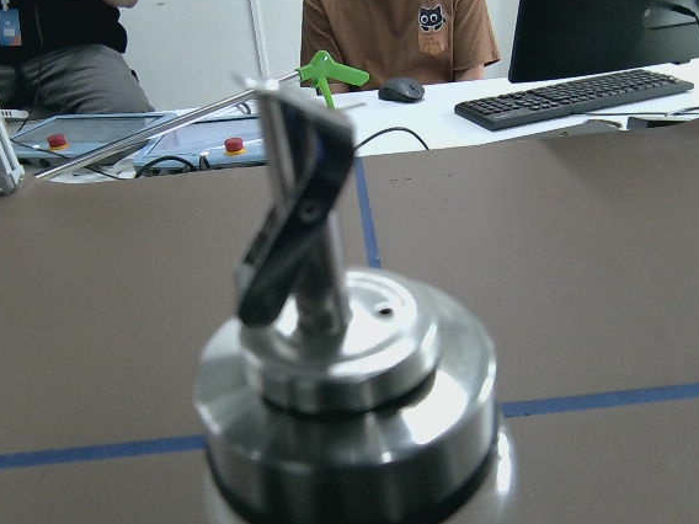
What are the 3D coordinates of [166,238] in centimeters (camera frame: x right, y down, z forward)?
(-16.4, -2.1, 51.0)

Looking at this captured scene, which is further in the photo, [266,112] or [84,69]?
[84,69]

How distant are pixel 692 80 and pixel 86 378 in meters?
1.22

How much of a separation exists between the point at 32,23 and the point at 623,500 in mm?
1649

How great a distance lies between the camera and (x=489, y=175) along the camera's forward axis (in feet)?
1.88

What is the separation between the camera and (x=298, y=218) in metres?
0.13

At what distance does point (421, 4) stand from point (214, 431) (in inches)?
57.55

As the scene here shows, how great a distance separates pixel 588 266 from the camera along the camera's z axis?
417 millimetres

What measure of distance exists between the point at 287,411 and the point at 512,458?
17.2 cm

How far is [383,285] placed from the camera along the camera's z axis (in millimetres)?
163

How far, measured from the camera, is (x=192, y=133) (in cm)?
101.7

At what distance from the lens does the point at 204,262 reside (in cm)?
46.5

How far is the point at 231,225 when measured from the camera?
0.52 metres

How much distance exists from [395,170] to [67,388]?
38.3 cm

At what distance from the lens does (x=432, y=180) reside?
0.58m

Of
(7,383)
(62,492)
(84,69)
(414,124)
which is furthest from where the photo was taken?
(84,69)

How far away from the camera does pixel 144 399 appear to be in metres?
0.33

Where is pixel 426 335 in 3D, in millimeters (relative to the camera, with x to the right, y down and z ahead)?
(20, 19, 149)

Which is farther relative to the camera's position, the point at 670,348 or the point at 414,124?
the point at 414,124

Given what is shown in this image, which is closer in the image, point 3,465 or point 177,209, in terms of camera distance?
point 3,465

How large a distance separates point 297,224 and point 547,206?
1.386 feet

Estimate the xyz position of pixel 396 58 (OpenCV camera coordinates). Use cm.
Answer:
(12.2, -52.7, 147.3)

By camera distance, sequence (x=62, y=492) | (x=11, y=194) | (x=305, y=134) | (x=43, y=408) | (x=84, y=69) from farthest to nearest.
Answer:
1. (x=84, y=69)
2. (x=11, y=194)
3. (x=43, y=408)
4. (x=62, y=492)
5. (x=305, y=134)
